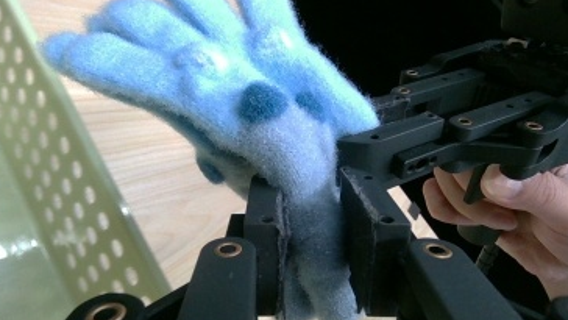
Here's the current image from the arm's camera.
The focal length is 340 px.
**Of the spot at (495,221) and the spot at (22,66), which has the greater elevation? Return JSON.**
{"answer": "spot at (495,221)"}

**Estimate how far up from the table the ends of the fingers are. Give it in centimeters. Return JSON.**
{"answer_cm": 16.5}

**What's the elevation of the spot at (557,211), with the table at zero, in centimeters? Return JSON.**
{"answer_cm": 20.8}

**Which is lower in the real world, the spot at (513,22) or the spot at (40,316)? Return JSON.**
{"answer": "spot at (40,316)"}

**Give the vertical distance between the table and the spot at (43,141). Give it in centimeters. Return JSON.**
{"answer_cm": 5.3}

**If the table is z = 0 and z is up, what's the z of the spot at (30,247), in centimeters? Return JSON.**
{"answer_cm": 0.0}

